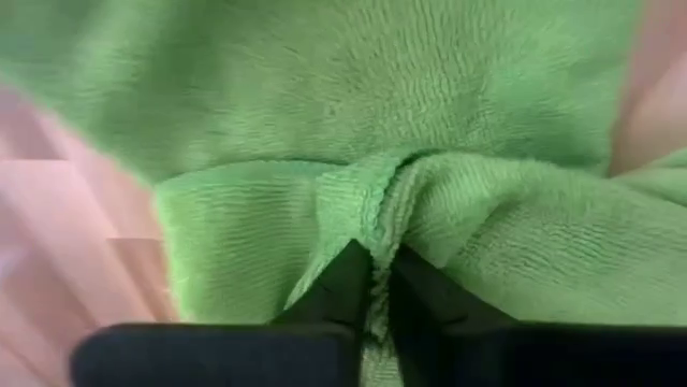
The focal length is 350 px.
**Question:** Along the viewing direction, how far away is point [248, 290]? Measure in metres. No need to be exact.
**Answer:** 0.12 m.

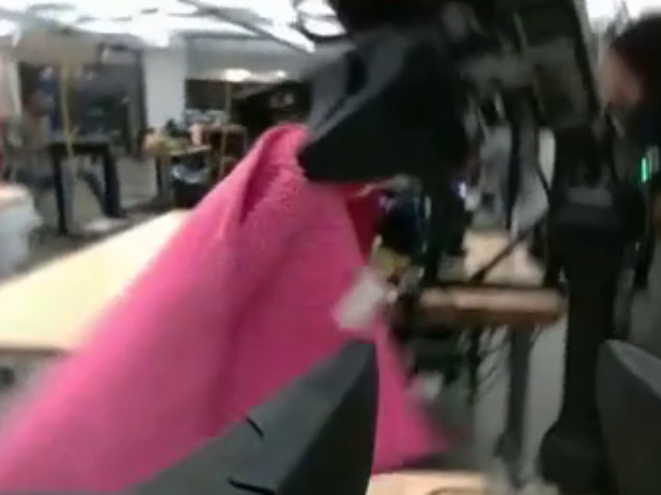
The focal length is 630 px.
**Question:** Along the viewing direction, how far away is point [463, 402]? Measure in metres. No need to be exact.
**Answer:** 2.85 m.

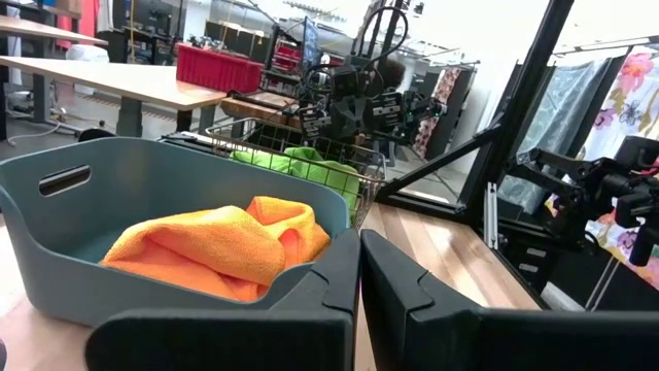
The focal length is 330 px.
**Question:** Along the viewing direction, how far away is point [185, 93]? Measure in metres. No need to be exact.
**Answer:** 1.64 m.

